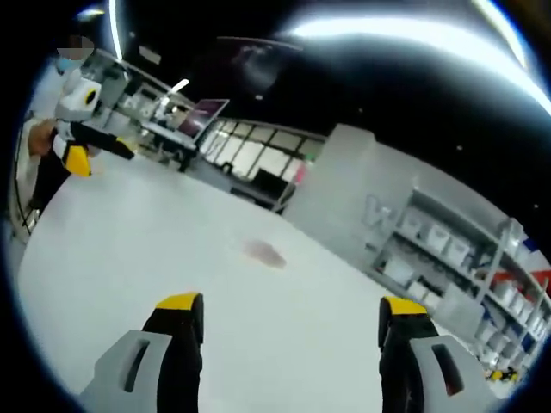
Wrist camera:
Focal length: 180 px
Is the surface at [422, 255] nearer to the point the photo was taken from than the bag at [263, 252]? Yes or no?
No.
